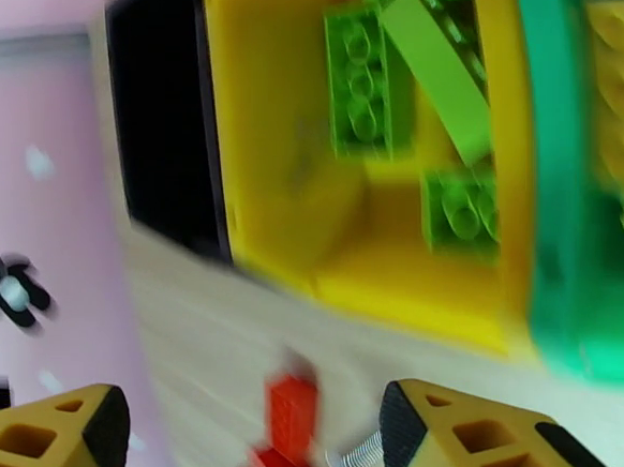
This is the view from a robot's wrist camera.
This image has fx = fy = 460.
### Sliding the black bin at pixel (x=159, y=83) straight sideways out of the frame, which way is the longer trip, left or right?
right

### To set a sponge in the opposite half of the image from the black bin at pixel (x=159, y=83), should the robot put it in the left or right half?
right

